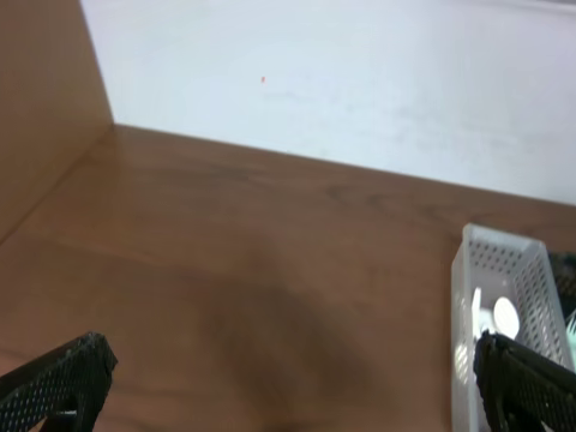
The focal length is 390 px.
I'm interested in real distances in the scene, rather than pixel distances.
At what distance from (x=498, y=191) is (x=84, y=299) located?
82.2 cm

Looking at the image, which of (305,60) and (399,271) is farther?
(305,60)

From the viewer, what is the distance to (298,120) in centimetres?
81.1

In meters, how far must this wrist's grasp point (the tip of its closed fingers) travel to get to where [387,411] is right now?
0.48

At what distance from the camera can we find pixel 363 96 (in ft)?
2.44

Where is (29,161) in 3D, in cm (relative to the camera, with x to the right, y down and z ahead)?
(-45.0, -9.5, 67.6)

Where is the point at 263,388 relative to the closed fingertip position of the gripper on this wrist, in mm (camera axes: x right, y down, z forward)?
(-32, 194, 419)

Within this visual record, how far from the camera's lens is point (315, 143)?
0.84 metres

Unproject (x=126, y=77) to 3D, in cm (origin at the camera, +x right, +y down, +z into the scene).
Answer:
(-34.0, -29.2, 82.0)

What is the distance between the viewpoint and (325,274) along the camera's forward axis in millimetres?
653

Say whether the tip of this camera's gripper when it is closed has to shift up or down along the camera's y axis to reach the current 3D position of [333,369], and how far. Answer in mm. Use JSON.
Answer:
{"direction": "down", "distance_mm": 178}

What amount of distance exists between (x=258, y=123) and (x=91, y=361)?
783 millimetres

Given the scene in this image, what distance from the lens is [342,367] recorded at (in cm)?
54.1

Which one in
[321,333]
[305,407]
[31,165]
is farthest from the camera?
[31,165]

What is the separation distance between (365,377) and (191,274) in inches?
12.16

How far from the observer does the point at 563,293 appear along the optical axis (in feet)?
2.12

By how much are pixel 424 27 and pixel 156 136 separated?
599 millimetres

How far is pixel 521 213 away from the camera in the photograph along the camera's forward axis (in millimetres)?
790

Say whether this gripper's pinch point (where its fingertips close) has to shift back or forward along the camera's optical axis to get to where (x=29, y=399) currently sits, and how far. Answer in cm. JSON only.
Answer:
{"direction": "back", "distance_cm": 2.7}

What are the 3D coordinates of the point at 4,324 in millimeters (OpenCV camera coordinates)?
(-404, 155, 551)

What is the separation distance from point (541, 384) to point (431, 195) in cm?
78.6

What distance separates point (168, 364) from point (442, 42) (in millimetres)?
657

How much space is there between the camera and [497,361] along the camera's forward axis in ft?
0.28

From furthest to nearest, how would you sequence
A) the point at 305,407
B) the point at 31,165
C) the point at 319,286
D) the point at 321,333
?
the point at 31,165 → the point at 319,286 → the point at 321,333 → the point at 305,407

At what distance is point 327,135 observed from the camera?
823mm

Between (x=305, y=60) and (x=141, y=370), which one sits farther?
(x=305, y=60)
